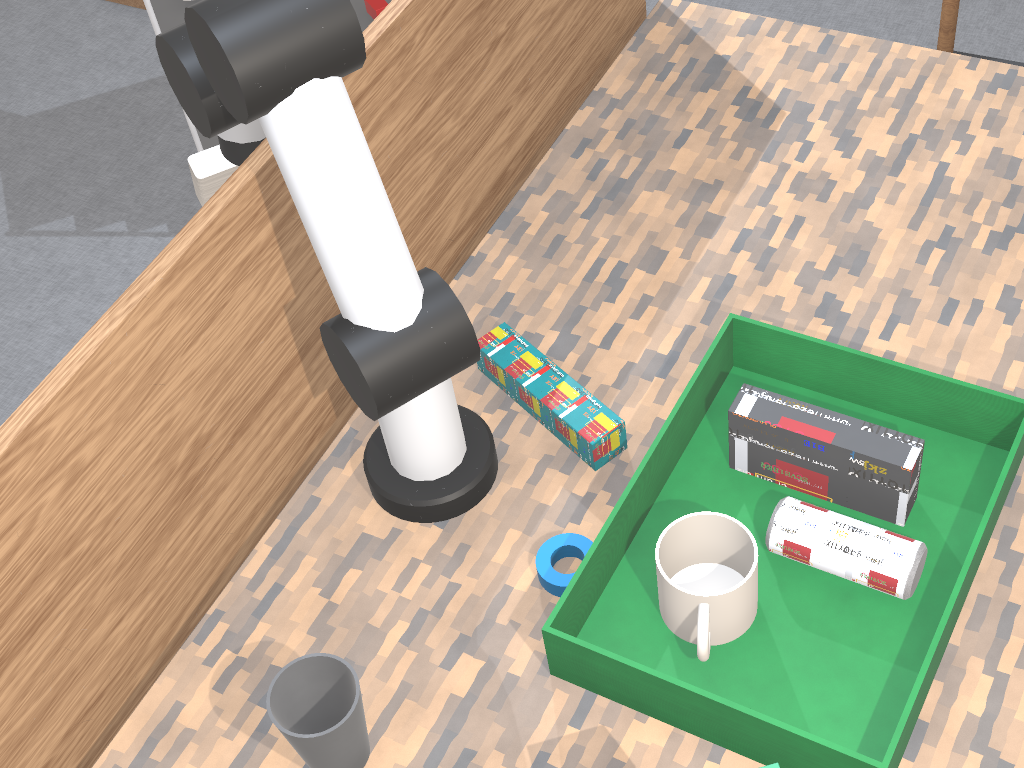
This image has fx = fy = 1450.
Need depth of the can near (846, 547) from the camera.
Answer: 1.27 meters
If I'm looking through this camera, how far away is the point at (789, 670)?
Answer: 1.25 meters
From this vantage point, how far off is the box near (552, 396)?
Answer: 1.44 meters
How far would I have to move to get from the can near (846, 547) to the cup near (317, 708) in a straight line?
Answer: 0.48 meters
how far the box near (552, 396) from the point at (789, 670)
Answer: 0.36 meters
